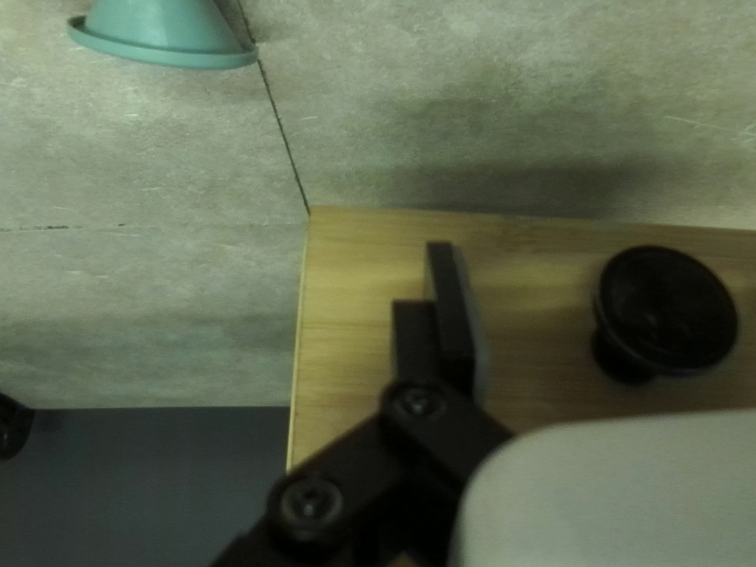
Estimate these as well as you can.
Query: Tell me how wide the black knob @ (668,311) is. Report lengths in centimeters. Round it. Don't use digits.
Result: Three centimetres.
